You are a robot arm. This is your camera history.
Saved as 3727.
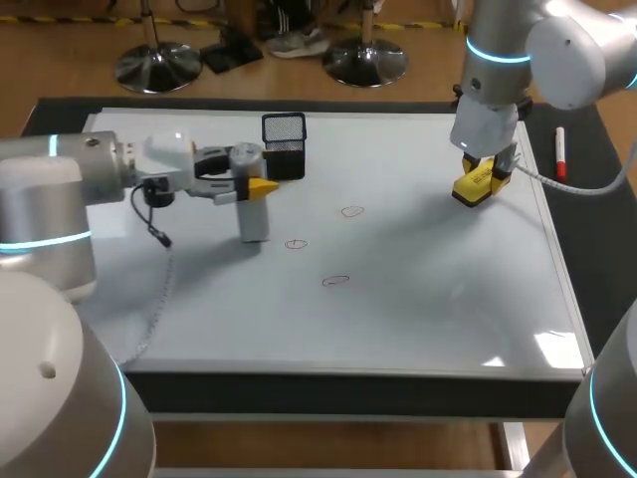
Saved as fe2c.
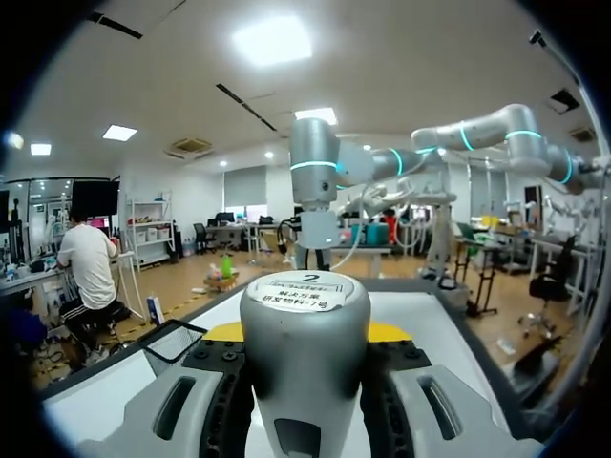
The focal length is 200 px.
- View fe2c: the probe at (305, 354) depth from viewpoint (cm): 6.0
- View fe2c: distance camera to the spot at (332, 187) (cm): 40.1
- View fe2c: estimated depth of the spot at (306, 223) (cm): 40.9
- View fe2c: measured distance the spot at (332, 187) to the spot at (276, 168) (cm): 530.1
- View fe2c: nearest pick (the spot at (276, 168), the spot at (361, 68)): spot at (361, 68)
